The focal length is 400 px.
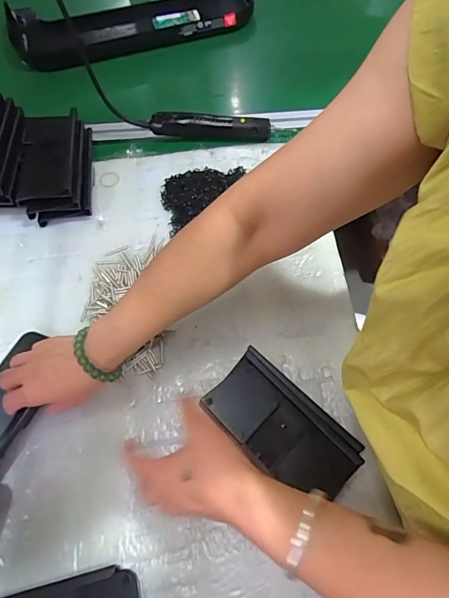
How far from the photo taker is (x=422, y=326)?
0.646 ft

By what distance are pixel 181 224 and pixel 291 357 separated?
0.834ft

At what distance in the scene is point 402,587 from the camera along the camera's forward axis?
0.778ft

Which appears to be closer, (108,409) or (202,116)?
(108,409)

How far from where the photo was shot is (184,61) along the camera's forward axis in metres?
0.789

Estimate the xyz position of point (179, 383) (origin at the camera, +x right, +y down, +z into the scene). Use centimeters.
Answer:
(-5.2, 10.0, 50.0)

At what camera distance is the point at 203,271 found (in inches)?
14.29

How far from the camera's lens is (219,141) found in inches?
25.79

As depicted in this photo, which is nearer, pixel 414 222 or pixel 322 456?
pixel 414 222

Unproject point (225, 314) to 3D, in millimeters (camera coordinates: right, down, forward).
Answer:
(3, 19, 533)

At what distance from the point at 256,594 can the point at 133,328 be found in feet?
0.941

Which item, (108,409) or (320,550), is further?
(108,409)

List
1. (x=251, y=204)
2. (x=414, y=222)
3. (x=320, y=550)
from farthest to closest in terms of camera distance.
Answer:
(x=251, y=204) > (x=320, y=550) > (x=414, y=222)

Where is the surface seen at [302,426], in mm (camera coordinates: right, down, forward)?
(86, 137, 441)

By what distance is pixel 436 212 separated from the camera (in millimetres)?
192

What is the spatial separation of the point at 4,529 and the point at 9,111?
1.776ft

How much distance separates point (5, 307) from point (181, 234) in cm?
32.2

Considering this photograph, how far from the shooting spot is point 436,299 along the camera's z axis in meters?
0.181

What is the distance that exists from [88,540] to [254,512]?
25.0 cm

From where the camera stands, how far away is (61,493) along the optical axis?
1.535 ft

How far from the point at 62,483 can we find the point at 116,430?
0.073 metres

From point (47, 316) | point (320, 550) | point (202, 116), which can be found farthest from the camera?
point (202, 116)

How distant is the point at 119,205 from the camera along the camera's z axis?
614 millimetres
